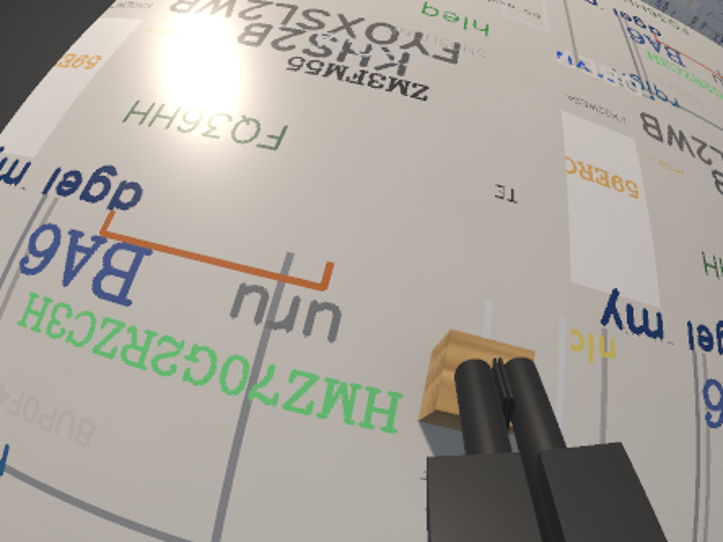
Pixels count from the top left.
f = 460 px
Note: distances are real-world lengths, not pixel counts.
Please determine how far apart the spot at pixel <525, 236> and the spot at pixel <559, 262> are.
2.3 cm
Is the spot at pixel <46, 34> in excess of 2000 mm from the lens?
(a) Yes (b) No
b
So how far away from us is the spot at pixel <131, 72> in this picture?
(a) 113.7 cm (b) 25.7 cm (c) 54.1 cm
b
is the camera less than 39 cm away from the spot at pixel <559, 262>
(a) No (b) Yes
b
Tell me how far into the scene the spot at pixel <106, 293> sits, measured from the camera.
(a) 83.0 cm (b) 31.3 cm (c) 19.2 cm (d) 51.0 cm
c
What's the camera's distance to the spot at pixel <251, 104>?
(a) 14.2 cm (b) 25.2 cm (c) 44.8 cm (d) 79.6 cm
b
